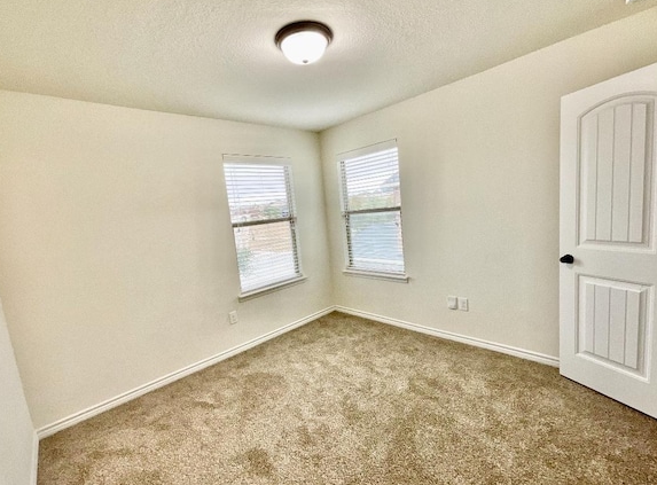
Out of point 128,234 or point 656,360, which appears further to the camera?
point 128,234

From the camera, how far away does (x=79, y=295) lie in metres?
2.20

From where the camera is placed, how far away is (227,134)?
3043 mm

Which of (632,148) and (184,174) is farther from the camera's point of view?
(184,174)

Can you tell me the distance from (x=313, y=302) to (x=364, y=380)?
1.54 meters

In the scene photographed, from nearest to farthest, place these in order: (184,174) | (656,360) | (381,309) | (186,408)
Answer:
(656,360) < (186,408) < (184,174) < (381,309)

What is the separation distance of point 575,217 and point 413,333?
1.79 meters

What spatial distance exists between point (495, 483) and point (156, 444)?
1918 millimetres

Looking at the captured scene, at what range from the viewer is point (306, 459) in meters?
1.69

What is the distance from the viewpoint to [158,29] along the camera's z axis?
153 cm

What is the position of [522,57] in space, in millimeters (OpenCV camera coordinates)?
(1404, -1341, 2301)

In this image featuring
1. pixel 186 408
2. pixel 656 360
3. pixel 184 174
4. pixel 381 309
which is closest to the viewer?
pixel 656 360

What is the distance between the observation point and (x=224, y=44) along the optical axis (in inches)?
67.9

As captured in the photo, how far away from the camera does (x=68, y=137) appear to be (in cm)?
215

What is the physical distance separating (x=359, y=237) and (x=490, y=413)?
2.21m

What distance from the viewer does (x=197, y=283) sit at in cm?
283

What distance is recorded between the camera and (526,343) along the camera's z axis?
257 cm

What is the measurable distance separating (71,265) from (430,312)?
310 centimetres

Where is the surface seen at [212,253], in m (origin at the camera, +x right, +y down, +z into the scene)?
(-1.12, 0.11, 2.94)

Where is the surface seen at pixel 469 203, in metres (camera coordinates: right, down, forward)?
(1.22, -0.34, 2.73)

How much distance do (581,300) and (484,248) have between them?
0.76m

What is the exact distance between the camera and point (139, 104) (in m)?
2.41
